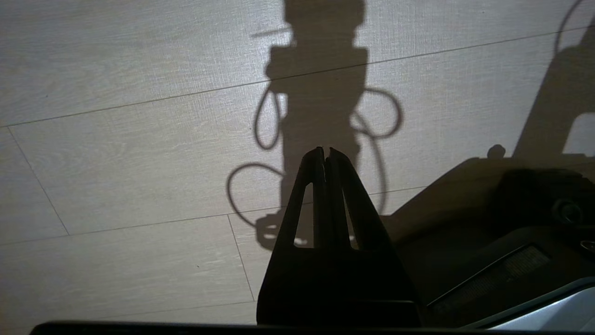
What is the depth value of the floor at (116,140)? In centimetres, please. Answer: 45.3 cm
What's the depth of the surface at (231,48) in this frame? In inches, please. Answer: 15.7 in
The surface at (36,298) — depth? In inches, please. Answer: 23.3 in
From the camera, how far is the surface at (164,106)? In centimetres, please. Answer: 43.1 cm
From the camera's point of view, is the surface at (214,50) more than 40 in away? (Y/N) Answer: N
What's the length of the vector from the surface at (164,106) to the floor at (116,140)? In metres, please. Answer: 0.096 m
